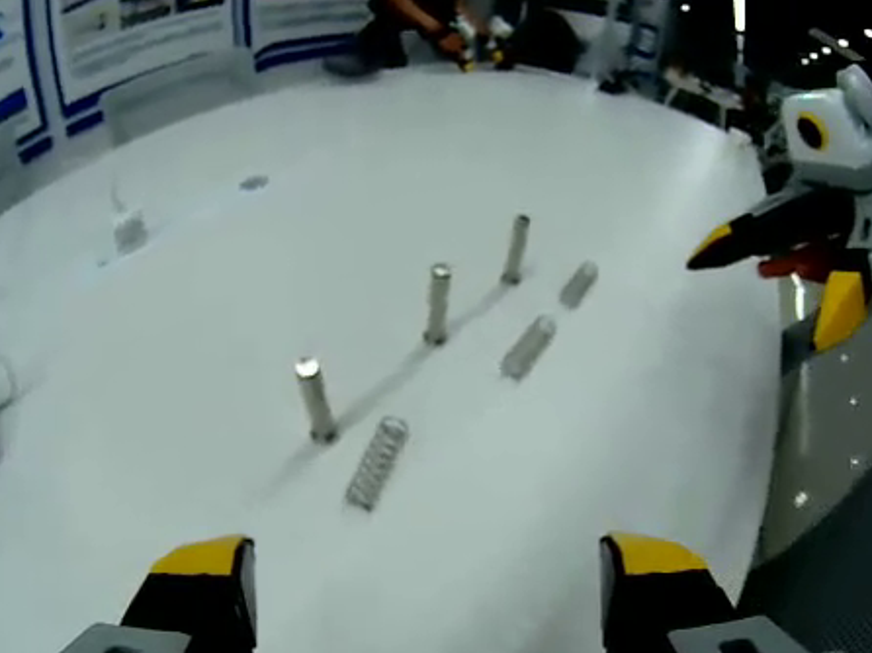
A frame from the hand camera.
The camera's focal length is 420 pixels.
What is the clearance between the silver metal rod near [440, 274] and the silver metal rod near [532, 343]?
0.039 meters
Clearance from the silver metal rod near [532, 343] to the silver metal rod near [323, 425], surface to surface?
0.108 meters
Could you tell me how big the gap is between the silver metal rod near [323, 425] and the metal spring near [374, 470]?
0.017 meters
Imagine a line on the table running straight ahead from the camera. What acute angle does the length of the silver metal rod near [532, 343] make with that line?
33 deg
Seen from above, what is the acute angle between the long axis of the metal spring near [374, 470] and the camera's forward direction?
18 deg
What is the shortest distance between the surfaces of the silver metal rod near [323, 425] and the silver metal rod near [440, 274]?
0.086 meters
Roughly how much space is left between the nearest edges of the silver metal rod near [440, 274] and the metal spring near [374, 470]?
0.068 meters
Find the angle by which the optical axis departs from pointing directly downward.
47 deg
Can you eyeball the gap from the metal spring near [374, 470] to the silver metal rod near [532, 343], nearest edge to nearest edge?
0.074 meters
